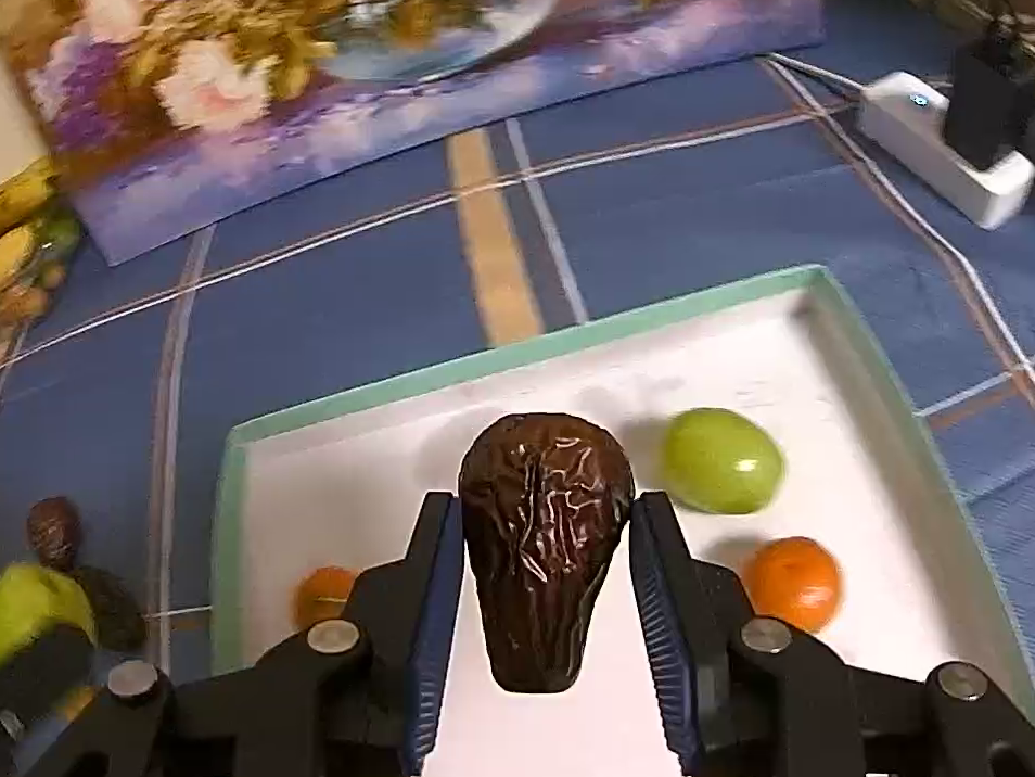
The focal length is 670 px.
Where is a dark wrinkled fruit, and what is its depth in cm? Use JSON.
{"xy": [545, 484], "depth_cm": 11.3}
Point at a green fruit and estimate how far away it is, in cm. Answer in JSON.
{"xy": [719, 459], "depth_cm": 23.5}
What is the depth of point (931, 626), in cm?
20.7
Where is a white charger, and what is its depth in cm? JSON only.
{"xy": [901, 116], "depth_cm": 34.3}
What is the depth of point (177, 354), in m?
0.370
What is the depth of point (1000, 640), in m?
0.180
